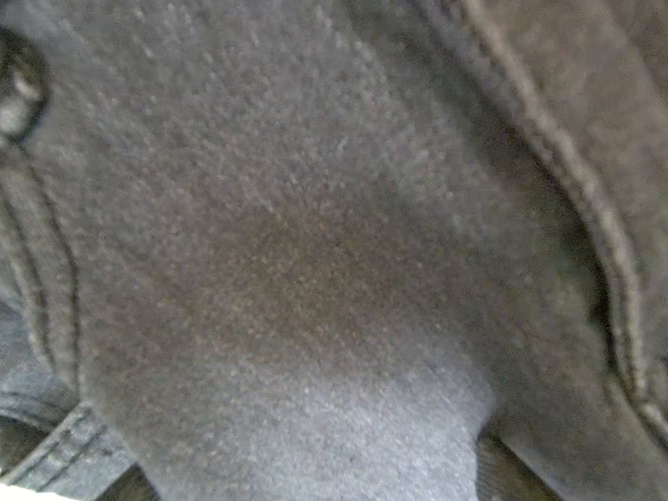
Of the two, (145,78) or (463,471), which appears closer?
(145,78)

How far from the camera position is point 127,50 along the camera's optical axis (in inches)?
2.61

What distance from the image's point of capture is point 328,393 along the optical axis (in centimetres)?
8.8

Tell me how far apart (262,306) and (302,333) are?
0.039 ft

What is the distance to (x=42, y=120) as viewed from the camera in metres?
0.069

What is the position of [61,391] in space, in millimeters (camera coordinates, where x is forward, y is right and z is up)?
(99, -82, -40)

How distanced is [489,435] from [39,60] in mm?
132

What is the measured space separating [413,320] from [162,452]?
0.073 m

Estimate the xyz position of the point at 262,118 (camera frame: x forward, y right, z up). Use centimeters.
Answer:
(7.2, -1.5, 2.6)

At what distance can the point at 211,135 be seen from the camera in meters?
0.073

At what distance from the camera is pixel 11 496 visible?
0.397ft

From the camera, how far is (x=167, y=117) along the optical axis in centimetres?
7.2

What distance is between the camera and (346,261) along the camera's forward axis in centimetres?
8.2

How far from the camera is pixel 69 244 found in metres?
0.079

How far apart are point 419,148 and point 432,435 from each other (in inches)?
2.80

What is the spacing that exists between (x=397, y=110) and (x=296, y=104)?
21 millimetres

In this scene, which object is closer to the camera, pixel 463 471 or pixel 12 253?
pixel 12 253

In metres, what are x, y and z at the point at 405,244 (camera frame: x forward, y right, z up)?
(0.082, 0.017, 0.001)

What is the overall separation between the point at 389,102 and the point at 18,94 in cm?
7.3

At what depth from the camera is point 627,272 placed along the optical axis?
0.251 feet
